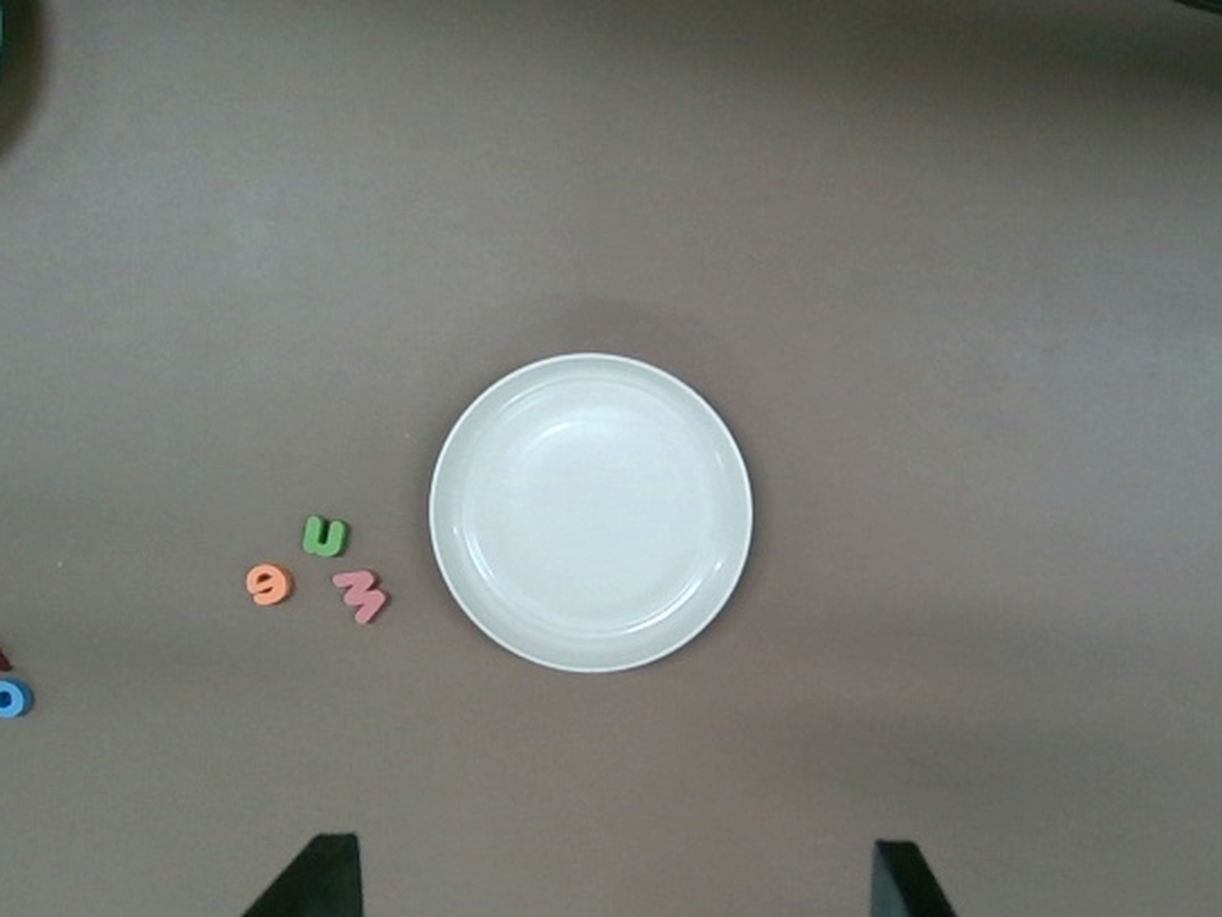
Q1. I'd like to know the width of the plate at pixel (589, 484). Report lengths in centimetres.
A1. 19.7 centimetres

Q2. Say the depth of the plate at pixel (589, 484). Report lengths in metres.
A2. 0.552 metres

